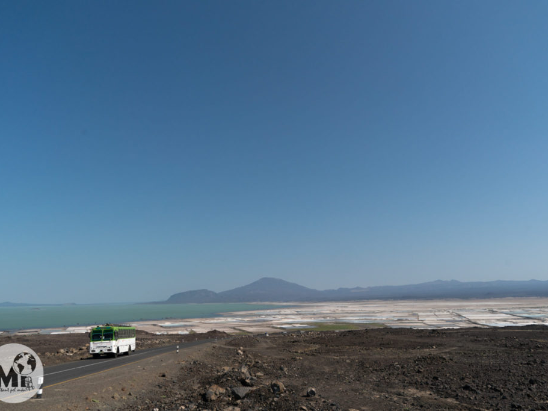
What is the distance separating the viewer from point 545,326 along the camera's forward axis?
240 ft

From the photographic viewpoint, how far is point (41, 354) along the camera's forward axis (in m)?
48.7

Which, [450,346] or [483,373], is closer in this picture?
[483,373]

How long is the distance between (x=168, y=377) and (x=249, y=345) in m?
31.5

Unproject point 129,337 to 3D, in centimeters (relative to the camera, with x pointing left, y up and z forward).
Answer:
(1985, -1810, 4848)

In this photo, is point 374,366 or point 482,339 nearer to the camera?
point 374,366

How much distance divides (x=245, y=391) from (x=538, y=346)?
43.2 meters

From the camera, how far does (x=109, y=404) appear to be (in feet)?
69.9

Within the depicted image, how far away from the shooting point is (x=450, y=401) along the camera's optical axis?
23155mm

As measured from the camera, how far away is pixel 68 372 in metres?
31.8

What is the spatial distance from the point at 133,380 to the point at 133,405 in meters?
6.04

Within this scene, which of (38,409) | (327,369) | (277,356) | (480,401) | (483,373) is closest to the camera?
(38,409)

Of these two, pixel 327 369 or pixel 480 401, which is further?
pixel 327 369

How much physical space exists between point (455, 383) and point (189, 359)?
27.5m

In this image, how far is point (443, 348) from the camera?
48194 millimetres

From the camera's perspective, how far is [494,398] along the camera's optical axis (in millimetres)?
23594

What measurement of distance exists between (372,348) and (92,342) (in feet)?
123

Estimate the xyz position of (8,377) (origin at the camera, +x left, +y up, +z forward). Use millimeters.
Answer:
(23175, -15018, 31031)

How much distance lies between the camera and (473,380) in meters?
28.8

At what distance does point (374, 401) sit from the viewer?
2386cm

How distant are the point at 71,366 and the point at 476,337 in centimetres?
5865

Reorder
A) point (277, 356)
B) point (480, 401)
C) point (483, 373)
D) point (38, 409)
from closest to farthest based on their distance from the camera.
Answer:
point (38, 409) < point (480, 401) < point (483, 373) < point (277, 356)

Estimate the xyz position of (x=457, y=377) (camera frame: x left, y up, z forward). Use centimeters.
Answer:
(-1577, -1483, 3016)
